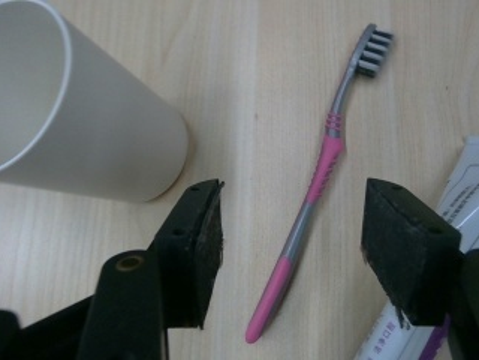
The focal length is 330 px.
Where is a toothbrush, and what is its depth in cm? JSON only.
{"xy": [374, 42], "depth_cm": 17.9}
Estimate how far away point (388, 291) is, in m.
0.09
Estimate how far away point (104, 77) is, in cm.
13.3
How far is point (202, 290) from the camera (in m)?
0.08
